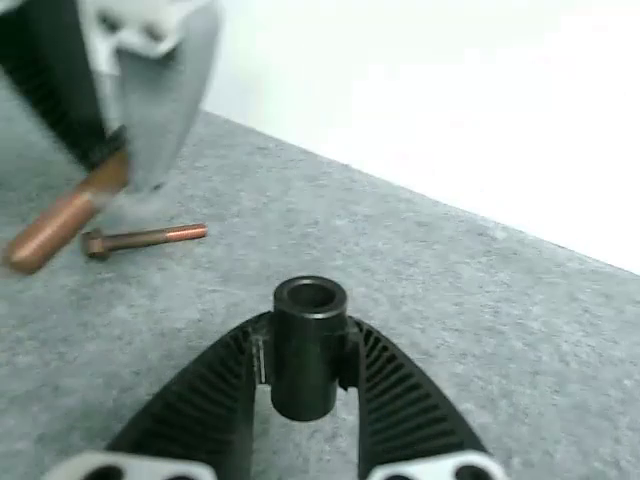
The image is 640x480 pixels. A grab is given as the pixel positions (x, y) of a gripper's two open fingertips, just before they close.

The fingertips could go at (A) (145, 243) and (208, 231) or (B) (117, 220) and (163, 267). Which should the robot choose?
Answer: B

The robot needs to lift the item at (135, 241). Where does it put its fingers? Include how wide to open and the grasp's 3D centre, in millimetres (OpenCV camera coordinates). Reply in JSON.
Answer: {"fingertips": [[138, 229], [160, 254]], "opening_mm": 31, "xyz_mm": [-114, 1, 284]}

